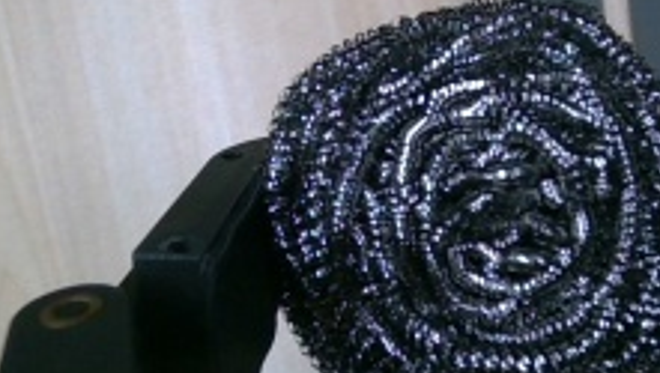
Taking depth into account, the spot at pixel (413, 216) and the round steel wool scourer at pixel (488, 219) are 0.7 centimeters apart.
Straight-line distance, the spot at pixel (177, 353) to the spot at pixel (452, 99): 3.8 centimeters.
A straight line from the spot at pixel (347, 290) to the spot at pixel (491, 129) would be 2.2 centimeters long.
